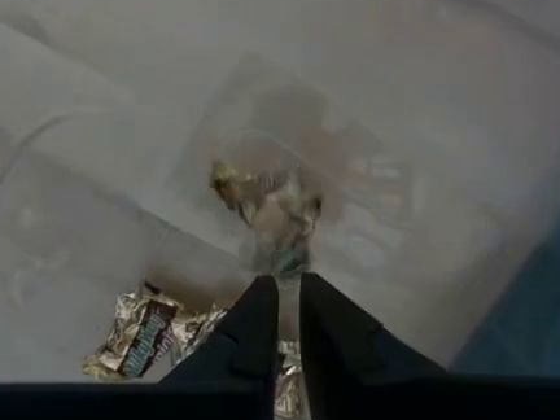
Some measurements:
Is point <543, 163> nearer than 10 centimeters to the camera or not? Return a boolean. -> false
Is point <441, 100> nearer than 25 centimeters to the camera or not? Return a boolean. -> true
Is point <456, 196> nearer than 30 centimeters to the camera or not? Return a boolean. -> true
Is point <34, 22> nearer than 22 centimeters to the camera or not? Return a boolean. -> true
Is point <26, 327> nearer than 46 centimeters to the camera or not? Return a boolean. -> true
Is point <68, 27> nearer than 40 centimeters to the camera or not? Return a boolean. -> true
